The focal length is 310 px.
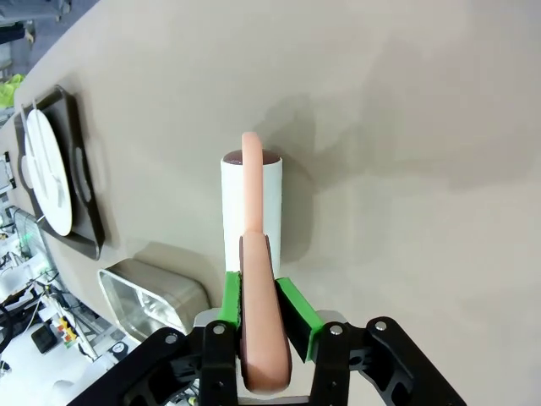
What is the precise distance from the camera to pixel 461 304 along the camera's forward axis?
195mm

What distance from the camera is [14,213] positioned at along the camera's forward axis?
1.787 metres

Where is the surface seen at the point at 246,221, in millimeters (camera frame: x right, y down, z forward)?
(-15, 8, 179)

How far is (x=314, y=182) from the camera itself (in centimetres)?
22.5

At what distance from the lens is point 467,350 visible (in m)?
0.204

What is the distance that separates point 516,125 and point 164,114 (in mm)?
292

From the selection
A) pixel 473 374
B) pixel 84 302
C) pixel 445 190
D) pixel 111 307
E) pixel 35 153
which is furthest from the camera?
pixel 84 302

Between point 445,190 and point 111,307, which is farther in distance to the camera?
point 111,307

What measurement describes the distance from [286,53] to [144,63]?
160mm

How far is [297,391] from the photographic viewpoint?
338mm

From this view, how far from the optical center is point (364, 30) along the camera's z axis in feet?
0.543

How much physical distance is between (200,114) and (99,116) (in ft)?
0.604

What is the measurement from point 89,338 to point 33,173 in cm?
146.2

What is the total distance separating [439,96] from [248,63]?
13.8cm

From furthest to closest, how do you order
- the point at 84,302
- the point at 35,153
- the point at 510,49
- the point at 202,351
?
the point at 84,302, the point at 35,153, the point at 510,49, the point at 202,351

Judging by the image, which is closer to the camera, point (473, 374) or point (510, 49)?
point (510, 49)

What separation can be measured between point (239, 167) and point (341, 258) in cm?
11.1

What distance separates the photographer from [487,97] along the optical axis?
0.467 ft

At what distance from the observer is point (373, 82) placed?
0.580ft

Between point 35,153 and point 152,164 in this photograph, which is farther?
point 35,153

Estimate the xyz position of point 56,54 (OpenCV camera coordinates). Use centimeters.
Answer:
(-34.3, -24.4, 35.8)

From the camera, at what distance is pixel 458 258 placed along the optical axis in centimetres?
18.6

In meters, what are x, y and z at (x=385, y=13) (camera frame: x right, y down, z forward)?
(0.071, -0.120, 0.154)
